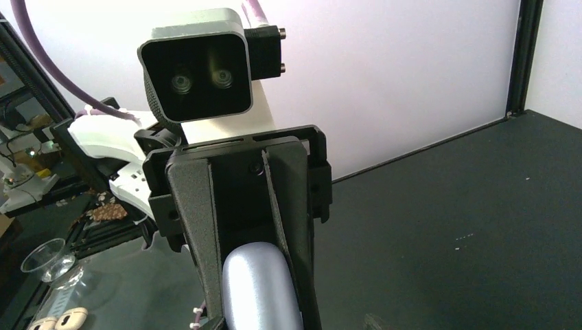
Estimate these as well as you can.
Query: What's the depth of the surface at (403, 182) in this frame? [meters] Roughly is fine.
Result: Somewhere near 0.66 m.
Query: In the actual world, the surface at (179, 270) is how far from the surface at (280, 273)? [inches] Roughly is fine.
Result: It comes to 23 in.
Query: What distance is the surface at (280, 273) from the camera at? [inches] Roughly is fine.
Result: That's 4 in.
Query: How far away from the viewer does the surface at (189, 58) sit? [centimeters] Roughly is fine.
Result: Looks like 12 cm.
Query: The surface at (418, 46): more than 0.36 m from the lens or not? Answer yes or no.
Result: yes
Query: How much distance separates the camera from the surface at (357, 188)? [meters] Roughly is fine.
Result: Estimated at 0.68 m.
